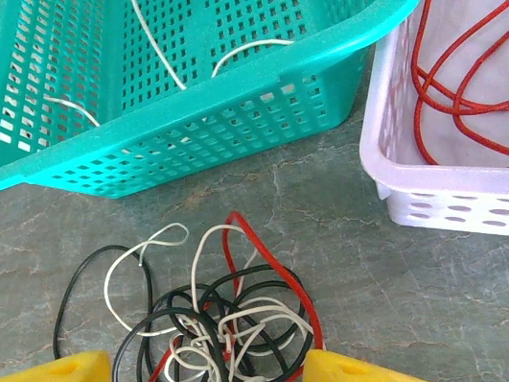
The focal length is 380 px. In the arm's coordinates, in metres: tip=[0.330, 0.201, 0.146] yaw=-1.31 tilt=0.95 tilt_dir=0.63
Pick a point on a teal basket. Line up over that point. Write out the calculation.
Teal basket: pixel (183, 124)
Going straight down, the gripper lands at: (316, 377)
Gap right in the image ≈ -0.024 m
Gap up in the image ≈ 0.101 m
Image right, in the arm's axes = (cos(yaw), sin(yaw)) = (cos(-1.31), sin(-1.31)) = (0.258, -0.966)
Image up, in the arm's axes = (-sin(yaw), cos(yaw)) = (0.966, 0.258)
Move = gap right * image right + gap up * image up = -0.024 * (0.258, -0.966) + 0.101 * (0.966, 0.258) = (0.091, 0.049) m
Target = tip + move = (0.330, 0.201) + (0.091, 0.049) = (0.421, 0.250) m
Distance to move = sqrt(0.091^2 + 0.049^2) = 0.103 m
Lined up already (within 0.02 m)? 0.103 >= 0.02, so no
